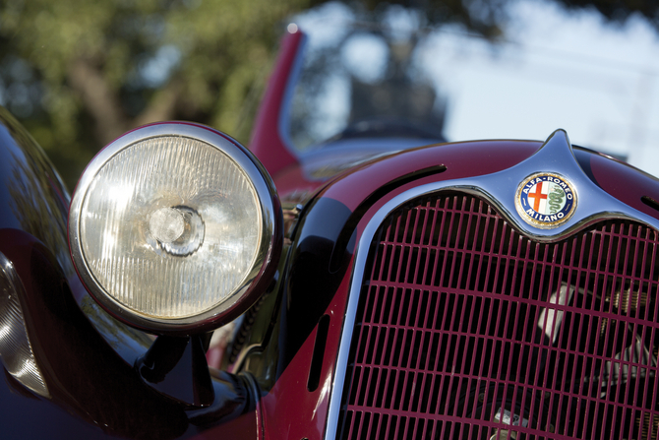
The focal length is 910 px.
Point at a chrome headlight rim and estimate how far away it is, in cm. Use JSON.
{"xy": [263, 250], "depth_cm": 93.9}
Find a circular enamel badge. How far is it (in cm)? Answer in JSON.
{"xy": [545, 200], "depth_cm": 96.5}
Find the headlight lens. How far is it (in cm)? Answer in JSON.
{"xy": [171, 223], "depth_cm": 94.3}
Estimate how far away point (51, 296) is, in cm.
99.0
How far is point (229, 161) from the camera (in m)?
0.951
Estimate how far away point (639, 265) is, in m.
0.983
